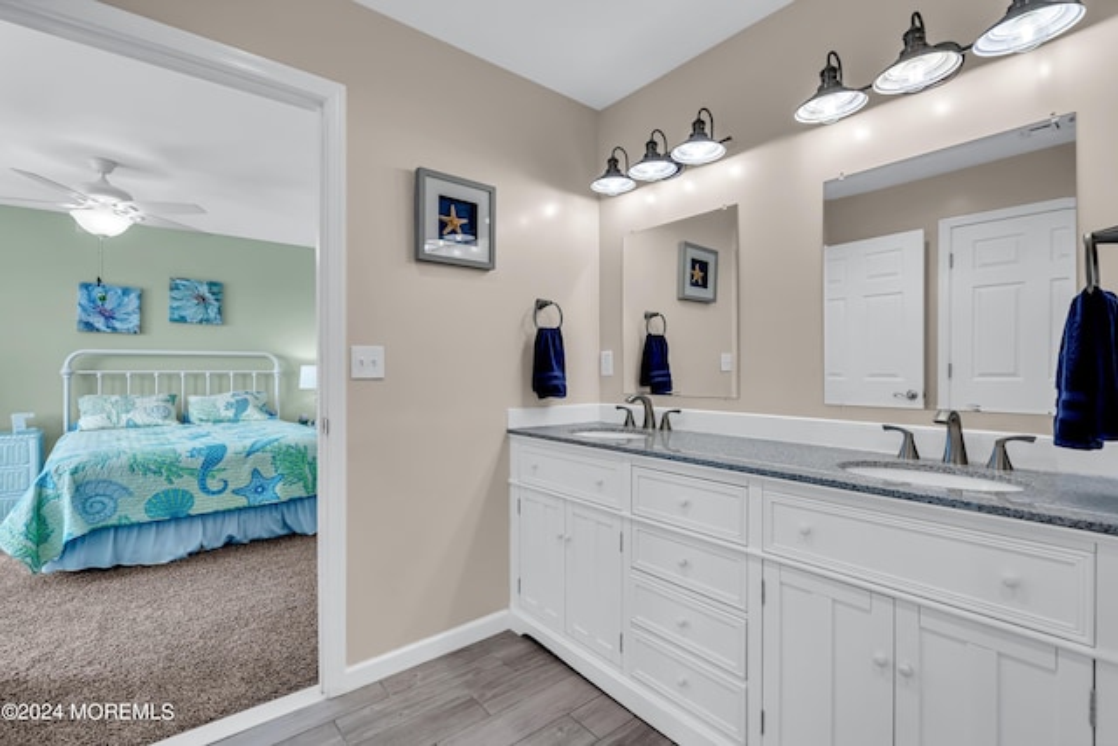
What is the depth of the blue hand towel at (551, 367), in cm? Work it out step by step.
Edge pixels: (547, 327), (549, 398)
Real size ≈ 32.5 cm
Size in pixels = √((549 - 547)² + (398 - 327)²) = 71 px
Focal length ≈ 520 px
Distance = focal length × real size / size in pixels = 520 × 32.5 / 71 = 238.0 cm
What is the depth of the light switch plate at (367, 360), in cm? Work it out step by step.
Edge pixels: (367, 345), (367, 380)
Real size ≈ 13.2 cm
Size in pixels = 380 - 345 = 35 px
Distance = focal length × real size / size in pixels = 520 × 13.2 / 35 = 196.1 cm
